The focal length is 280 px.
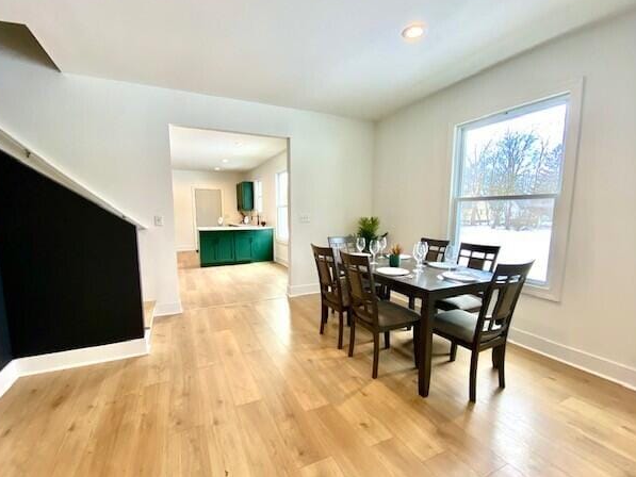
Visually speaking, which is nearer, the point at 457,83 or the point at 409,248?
the point at 457,83

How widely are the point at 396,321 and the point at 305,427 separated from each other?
37.3 inches

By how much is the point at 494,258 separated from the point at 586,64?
168 centimetres

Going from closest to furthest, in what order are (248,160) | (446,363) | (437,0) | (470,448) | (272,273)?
(470,448), (437,0), (446,363), (272,273), (248,160)

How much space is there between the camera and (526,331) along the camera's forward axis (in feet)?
8.54

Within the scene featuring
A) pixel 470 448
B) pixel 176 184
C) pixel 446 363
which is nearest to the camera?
pixel 470 448

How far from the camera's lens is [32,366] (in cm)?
225

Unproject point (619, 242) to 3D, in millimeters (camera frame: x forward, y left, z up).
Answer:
(2021, -2236, -26)

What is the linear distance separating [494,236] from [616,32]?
179cm

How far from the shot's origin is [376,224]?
4398 millimetres

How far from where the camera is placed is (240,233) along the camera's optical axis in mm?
6724

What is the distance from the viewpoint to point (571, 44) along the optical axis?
2203 millimetres

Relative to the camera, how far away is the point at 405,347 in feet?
8.68

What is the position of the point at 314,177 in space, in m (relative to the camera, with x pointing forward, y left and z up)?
(4.25, 0.04, 0.93)

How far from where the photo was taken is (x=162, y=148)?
3327 millimetres

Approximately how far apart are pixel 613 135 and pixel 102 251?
4058 mm

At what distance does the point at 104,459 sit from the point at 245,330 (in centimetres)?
159

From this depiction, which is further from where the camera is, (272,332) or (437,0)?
(272,332)

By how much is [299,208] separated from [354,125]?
5.27ft

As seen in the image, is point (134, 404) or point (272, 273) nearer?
point (134, 404)

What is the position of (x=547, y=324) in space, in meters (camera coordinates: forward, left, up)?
(2.45, -2.03, -0.76)

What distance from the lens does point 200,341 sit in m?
2.81

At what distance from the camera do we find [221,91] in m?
3.36
